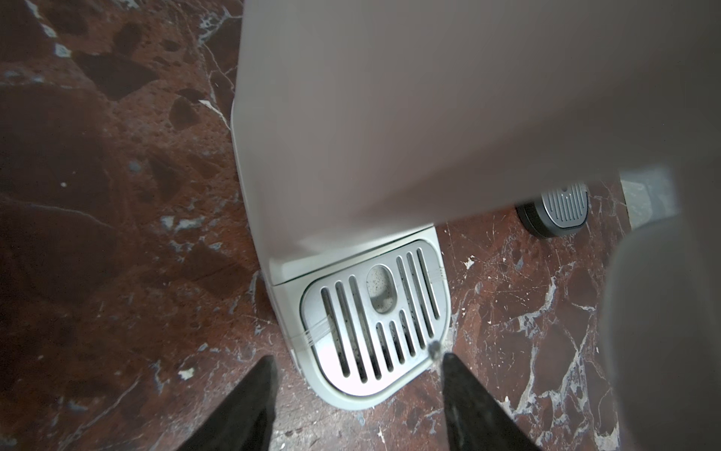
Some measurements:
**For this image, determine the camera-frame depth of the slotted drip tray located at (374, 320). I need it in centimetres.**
approx. 15 centimetres

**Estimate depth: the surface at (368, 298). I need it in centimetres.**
approx. 15 centimetres

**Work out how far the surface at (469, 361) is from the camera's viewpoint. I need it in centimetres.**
approx. 22 centimetres

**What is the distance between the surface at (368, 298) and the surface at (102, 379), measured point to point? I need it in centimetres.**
approx. 13 centimetres

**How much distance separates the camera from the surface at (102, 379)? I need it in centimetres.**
approx. 11 centimetres

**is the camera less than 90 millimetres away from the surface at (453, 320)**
no

